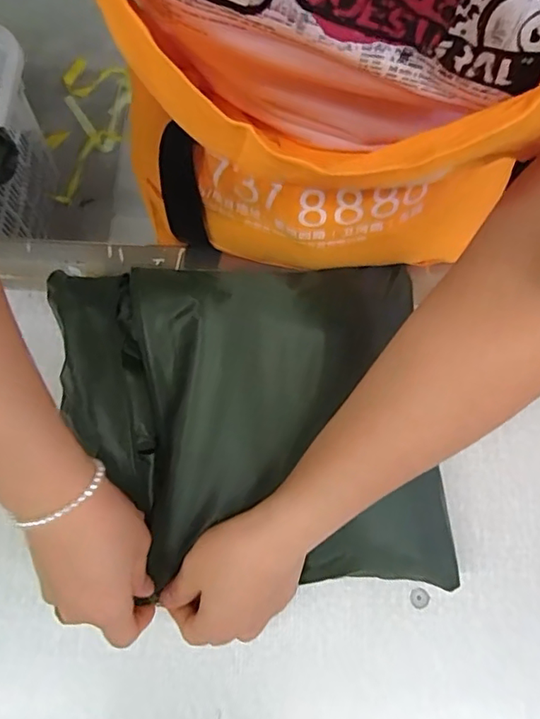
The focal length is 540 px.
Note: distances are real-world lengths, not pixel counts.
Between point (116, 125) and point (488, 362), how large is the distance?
1.45 meters

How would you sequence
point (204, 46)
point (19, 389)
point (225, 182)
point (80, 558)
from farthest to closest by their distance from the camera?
point (225, 182)
point (80, 558)
point (19, 389)
point (204, 46)

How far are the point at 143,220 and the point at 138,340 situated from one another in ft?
3.58

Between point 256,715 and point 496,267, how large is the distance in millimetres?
339

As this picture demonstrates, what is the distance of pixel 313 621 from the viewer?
0.40 meters

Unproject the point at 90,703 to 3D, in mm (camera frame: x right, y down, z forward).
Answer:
(-127, 245, 382)

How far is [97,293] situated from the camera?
0.39 meters

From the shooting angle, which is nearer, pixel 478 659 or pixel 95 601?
pixel 95 601

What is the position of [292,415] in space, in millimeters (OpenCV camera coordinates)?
(16, 39, 376)

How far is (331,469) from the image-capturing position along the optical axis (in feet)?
0.98

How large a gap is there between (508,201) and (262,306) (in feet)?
0.58

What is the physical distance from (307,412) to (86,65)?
1.56 meters

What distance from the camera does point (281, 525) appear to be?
307mm

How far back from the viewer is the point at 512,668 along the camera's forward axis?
395mm

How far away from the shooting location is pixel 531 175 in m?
0.25

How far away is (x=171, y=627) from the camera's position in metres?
0.39

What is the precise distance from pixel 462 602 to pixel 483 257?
0.27m

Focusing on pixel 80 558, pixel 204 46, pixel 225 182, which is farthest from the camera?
pixel 225 182

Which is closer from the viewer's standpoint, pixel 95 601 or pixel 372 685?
pixel 95 601

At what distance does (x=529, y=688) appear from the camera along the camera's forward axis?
0.39 meters

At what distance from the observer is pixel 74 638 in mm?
390

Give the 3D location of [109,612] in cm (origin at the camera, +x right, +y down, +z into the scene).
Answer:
(-9.5, 15.0, 31.8)

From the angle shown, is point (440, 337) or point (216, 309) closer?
point (440, 337)
